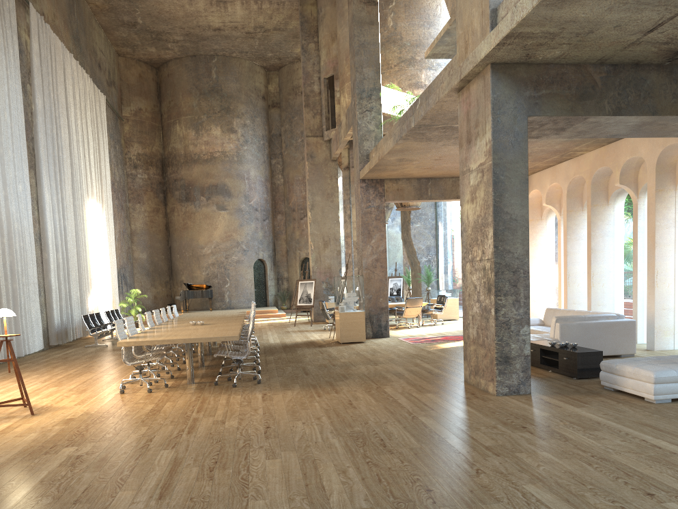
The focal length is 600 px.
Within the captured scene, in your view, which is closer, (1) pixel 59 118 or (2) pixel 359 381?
(2) pixel 359 381

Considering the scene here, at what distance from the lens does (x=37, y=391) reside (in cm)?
868

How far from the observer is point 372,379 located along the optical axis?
28.1 feet

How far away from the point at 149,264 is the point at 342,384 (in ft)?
69.7

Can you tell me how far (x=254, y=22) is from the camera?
24772mm

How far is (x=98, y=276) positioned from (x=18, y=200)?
675 centimetres

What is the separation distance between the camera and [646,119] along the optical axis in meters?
7.60

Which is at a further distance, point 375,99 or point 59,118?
point 59,118

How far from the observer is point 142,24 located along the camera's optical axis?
80.2 ft

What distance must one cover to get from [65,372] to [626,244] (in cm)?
3223

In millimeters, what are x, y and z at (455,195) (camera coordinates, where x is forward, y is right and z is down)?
(15093, 2874, -1419)

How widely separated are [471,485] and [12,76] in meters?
14.3

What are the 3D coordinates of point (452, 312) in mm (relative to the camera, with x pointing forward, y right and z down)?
(19530, 3705, 1898)

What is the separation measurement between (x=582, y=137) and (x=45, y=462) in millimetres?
7602

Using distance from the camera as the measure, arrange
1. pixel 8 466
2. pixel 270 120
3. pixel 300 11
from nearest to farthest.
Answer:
1. pixel 8 466
2. pixel 300 11
3. pixel 270 120

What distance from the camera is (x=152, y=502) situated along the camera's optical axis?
154 inches

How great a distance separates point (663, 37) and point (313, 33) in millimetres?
16792

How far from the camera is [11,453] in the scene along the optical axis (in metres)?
5.32

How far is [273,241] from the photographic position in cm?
2945

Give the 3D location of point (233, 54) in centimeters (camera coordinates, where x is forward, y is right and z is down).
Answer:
(2786, -463, -872)

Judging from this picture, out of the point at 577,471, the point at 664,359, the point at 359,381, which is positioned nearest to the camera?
the point at 577,471

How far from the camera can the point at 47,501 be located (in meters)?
4.01

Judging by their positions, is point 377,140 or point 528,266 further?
point 377,140
